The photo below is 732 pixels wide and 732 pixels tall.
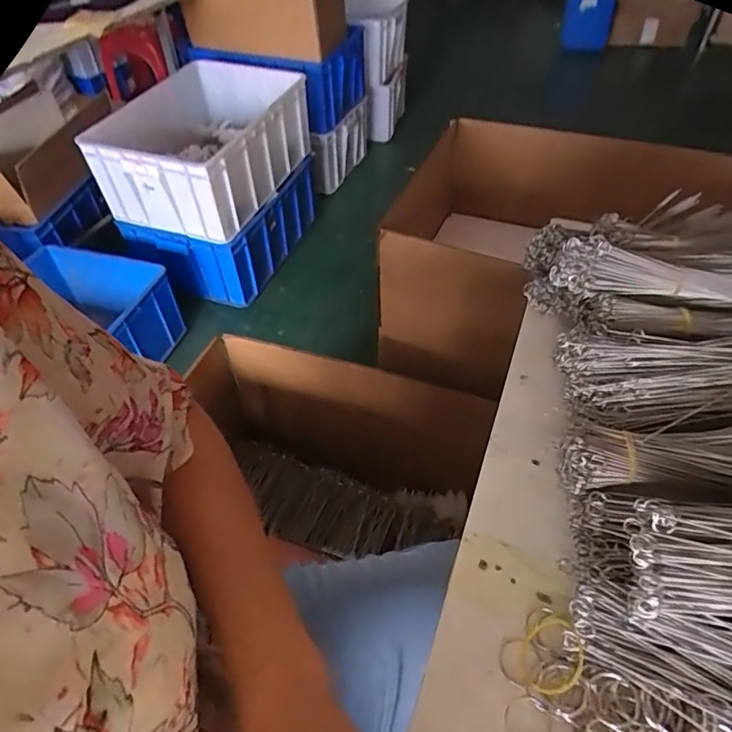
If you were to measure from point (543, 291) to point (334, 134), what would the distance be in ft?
5.131

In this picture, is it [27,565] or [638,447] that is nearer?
[27,565]

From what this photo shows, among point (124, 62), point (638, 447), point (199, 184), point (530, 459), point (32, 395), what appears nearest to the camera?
point (32, 395)

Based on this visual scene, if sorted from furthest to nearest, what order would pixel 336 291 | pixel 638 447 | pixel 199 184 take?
pixel 336 291 → pixel 199 184 → pixel 638 447

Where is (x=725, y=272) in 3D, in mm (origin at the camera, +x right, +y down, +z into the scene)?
(288, -75, 405)

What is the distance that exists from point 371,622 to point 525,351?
0.262m

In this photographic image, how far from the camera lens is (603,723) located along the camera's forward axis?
26.5 centimetres

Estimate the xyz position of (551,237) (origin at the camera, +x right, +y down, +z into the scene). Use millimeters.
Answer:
(188, -130, 512)

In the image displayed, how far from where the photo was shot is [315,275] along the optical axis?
1579 mm

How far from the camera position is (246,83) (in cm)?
159.3

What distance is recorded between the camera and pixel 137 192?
1.342m

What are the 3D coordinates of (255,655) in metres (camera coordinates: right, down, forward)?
(-0.056, 0.148, 0.258)

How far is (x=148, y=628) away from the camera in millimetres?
200

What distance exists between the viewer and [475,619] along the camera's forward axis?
31.3 cm

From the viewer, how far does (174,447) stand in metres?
0.326

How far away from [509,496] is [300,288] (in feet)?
4.237

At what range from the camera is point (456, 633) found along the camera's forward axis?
1.014 feet

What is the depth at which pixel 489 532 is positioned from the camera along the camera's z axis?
35.5 centimetres

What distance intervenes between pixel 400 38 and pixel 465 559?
2.205 meters

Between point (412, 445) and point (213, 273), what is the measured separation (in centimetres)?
88.5

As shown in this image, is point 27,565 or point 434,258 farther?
point 434,258

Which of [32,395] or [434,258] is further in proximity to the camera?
[434,258]

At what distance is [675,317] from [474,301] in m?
0.352
